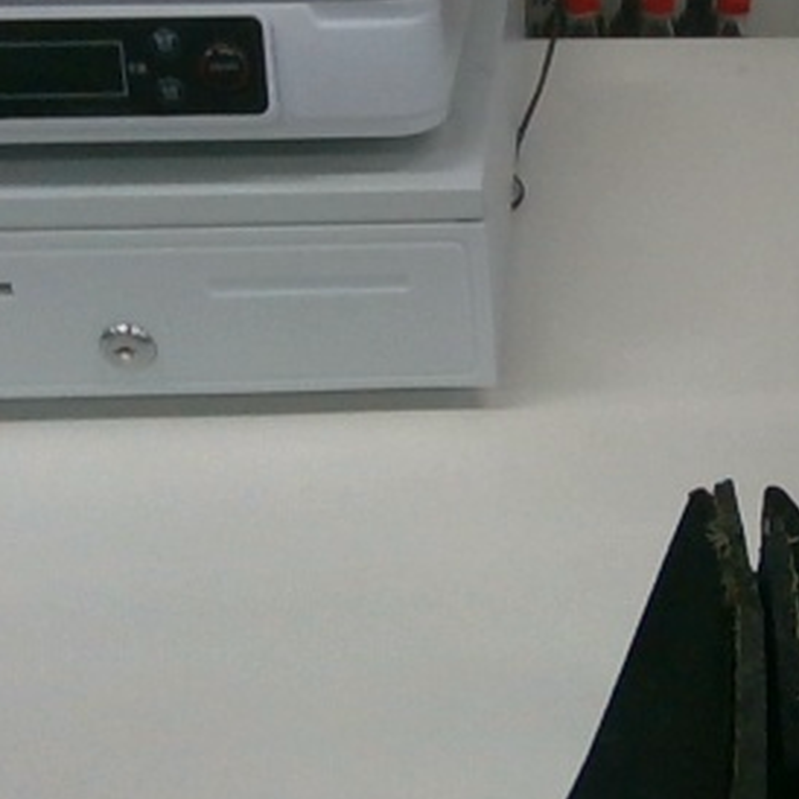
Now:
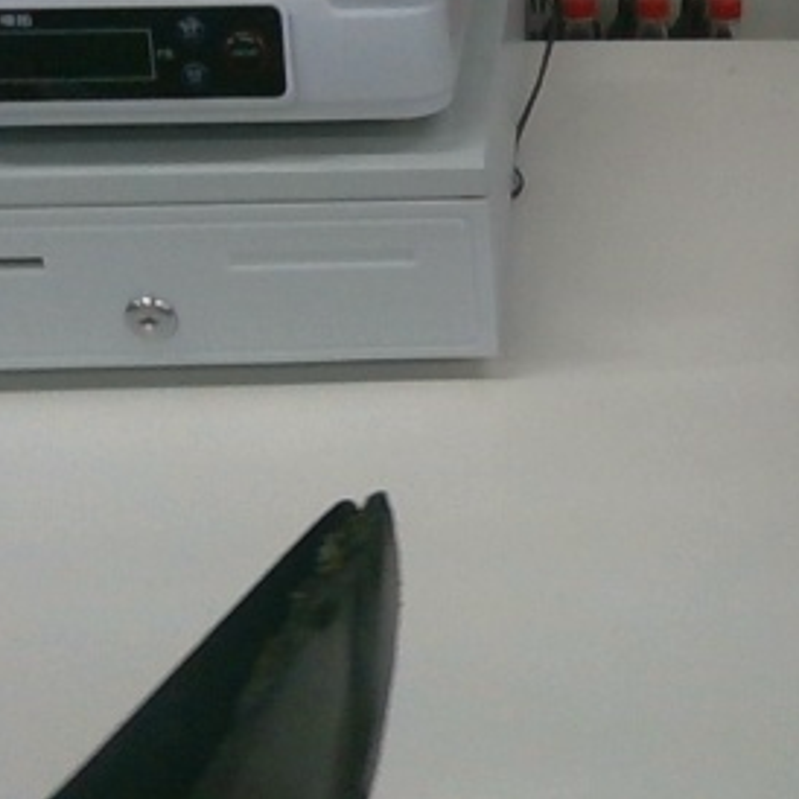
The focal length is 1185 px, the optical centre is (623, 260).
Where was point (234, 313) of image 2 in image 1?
[216, 341]
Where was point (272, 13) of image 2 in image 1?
[253, 24]
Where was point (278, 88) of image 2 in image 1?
[260, 105]
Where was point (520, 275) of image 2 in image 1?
[521, 294]
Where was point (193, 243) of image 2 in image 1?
[172, 268]
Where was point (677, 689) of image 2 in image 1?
hidden
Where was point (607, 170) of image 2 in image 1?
[612, 178]
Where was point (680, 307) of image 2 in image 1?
[690, 329]
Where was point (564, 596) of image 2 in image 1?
[567, 654]
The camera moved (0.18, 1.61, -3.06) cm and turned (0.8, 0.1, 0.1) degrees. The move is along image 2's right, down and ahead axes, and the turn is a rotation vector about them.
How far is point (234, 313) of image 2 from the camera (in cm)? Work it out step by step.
In image 1: (216, 341)
Lens distortion: small
Corrected for the turn = (216, 341) rotated by (-0.8, -0.1, -0.1) degrees = (213, 358)
Disparity in y = 358 - 313 = 45 px
Pixels from centre = 358 - 260 = 98 px
Depth = (focal length × move down - pixels from centre × move ahead) / disparity = (1185 × 1.61 - 98 × (-3.06)) / 45 = (1907.85 - (-299.88)) / 45 = 2207.73 / 45 = 49.1 cm
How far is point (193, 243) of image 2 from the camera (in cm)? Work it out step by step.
In image 1: (172, 268)
Lens distortion: small
Corrected for the turn = (172, 268) rotated by (-0.8, -0.1, -0.1) degrees = (170, 285)
Disparity in y = 285 - 243 = 42 px
Pixels from centre = 285 - 260 = 25 px
Depth = (focal length × move down - pixels from centre × move ahead) / disparity = (1185 × 1.61 - 25 × (-3.06)) / 42 = (1907.85 - (-76.5)) / 42 = 1984.35 / 42 = 47.2 cm
